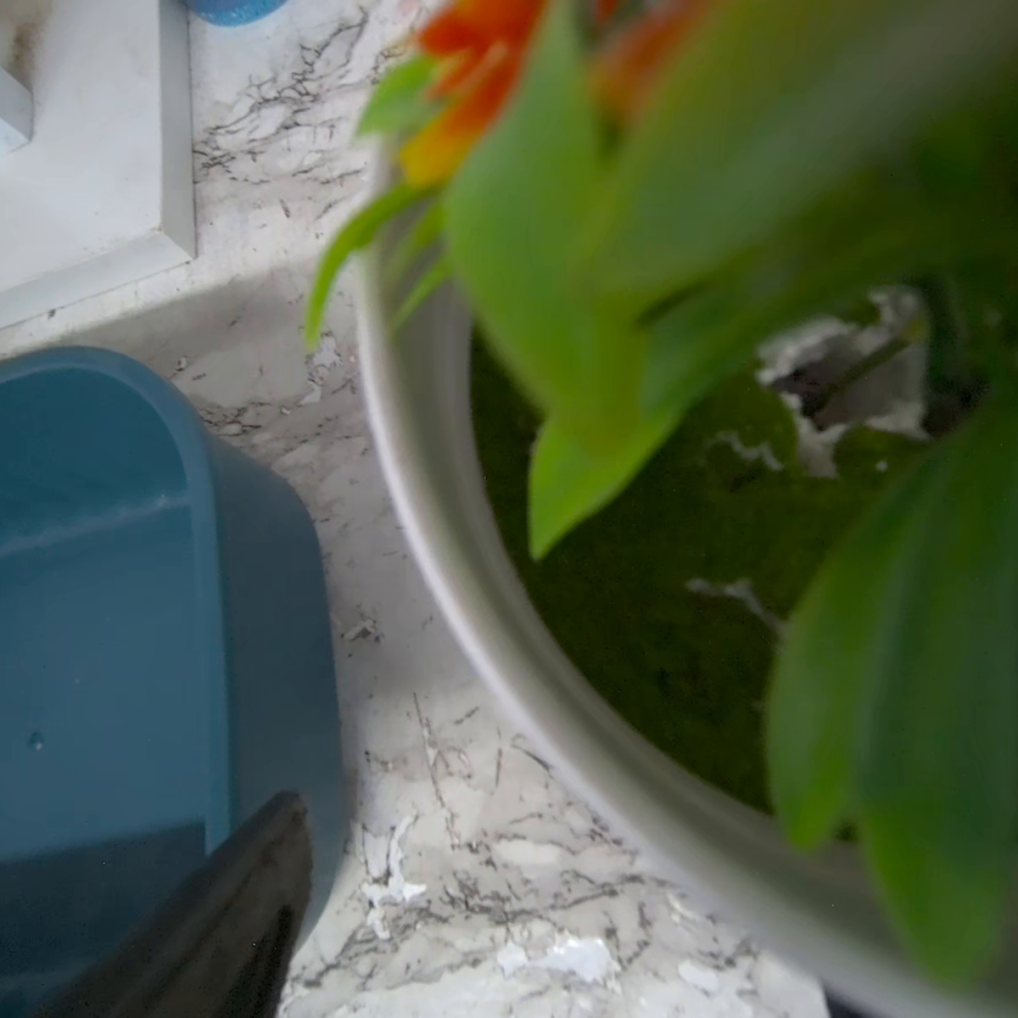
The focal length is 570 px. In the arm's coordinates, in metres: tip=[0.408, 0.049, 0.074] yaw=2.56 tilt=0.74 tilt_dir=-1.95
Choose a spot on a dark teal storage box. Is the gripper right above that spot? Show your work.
Dark teal storage box: at (29, 687)
Going straight down, the gripper lands at: (584, 765)
Error right in the image ≈ -0.189 m
Error up in the image ≈ 0.016 m
Image right, in the arm's axes = (cos(yaw), sin(yaw)) = (cos(2.56), sin(2.56)) = (-0.836, 0.549)
Image up, in the arm's axes = (-sin(yaw), cos(yaw)) = (-0.549, -0.836)
Move = error right * image right + error up * image up = -0.189 * (-0.836, 0.549) + 0.016 * (-0.549, -0.836) = (0.149, -0.117) m
Target = tip + move = (0.408, 0.049) + (0.149, -0.117) = (0.557, -0.068) m
Distance to move = sqrt(0.149^2 + (-0.117)^2) = 0.189 m
Lined up (within 0.02 m)? 0.189 >= 0.02, so no
